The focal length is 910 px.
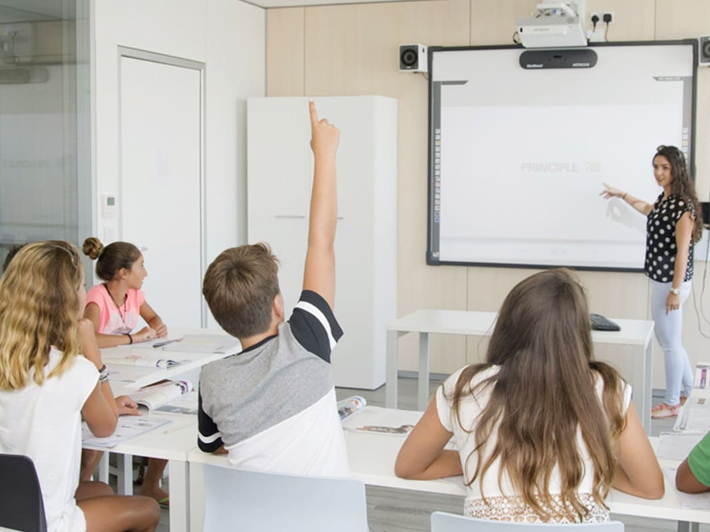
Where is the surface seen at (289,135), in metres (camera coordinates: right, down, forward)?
(-0.44, -0.88, 6.18)

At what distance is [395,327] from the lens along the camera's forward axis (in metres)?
4.53

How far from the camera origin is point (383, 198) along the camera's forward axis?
6.18 metres

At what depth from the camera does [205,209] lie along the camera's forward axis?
605 centimetres

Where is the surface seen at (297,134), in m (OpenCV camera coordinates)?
(-0.39, -0.89, 6.16)

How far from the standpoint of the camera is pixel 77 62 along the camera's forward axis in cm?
481

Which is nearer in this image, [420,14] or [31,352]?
[31,352]

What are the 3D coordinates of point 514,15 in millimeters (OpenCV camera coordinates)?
(1057, -1665, 6056)

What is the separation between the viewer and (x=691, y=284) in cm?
525

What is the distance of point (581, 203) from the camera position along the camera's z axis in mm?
5983

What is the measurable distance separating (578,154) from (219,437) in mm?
4295

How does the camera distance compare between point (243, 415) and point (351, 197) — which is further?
point (351, 197)

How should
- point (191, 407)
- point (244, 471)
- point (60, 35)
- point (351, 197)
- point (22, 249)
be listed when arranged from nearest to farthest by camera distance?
point (244, 471) < point (22, 249) < point (191, 407) < point (60, 35) < point (351, 197)

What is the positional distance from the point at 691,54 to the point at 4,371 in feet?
15.8

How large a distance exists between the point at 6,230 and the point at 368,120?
97.7 inches

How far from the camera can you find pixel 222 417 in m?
2.07

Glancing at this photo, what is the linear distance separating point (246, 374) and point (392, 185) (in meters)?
4.39

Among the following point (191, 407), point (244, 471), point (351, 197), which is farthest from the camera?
point (351, 197)

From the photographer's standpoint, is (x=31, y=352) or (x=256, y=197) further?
(x=256, y=197)

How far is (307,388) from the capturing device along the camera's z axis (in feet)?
6.66

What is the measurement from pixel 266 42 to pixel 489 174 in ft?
6.38

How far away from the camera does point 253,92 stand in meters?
6.56

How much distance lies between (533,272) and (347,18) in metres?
2.22
